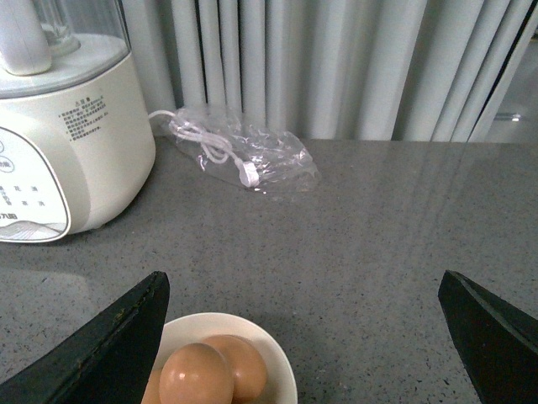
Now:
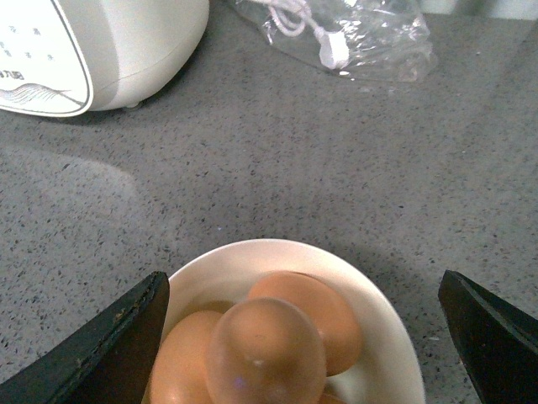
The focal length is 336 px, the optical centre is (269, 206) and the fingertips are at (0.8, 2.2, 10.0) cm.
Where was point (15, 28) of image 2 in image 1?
[19, 187]
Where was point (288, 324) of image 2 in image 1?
[208, 356]
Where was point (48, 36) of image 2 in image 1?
[42, 191]
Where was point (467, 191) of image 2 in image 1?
[344, 266]
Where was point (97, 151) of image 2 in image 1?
[70, 266]
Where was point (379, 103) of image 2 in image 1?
[283, 208]
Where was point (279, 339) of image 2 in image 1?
[202, 366]
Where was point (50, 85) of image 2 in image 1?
[37, 221]
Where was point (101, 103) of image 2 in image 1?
[75, 229]
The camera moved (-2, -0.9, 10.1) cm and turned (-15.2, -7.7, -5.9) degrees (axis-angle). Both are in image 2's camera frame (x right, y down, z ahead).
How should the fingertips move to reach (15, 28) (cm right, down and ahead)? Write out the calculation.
In image 1: (19, 187)
Lens distortion: small
Corrected for the turn = (19, 187) rotated by (15.2, 7.7, 5.9) degrees = (79, 76)
Disparity in x = 79 − 15 = 64 px
Pixels from centre = 79 − 269 = -190 px
Depth = (focal length × move right − pixels from centre × move ahead) ÷ disparity = (336 × (-2) − (-190) × 10.1) ÷ 64 = (-672 − (-1919)) ÷ 64 = 1247 ÷ 64 = 19.5 cm
Right of the camera ≈ -14.9 cm
Down from the camera ≈ -10.4 cm
Offset = (right, down, depth) − fingertips = (-14.9, -10.4, 19.5) − (0.8, 2.2, 10.0) = (-15.7, -12.6, 9.5) cm
Would closing now pinch that exact spot? no
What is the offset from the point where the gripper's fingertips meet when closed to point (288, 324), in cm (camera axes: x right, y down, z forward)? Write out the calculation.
In image 1: (208, 356)
Lens distortion: small
Corrected for the turn = (208, 356) rotated by (15.2, 7.7, 5.9) degrees = (247, 253)
Disparity in y = 253 − 324 = -71 px
Pixels from centre = 253 − 206 = 47 px
Depth = (focal length × move down − pixels from centre × move ahead) ÷ disparity = (336 × (-0.9) − 47 × 10.1) ÷ (-71) = (-302.4 − 474.7) ÷ (-71) = -777.1 ÷ (-71) = 10.9 cm
Right of the camera = (x − centre x) × depth ÷ focal length = (288 − 269) × 10.9 ÷ 336 = 0.6 cm
Down from the camera = (y − centre y) × depth ÷ focal length = (324 − 206) × 10.9 ÷ 336 = 3.8 cm
Offset = (right, down, depth) − fingertips = (0.6, 3.8, 10.9) − (0.8, 2.2, 10.0) = (-0.2, 1.6, 0.9) cm
Would closing now pinch that exact spot? no
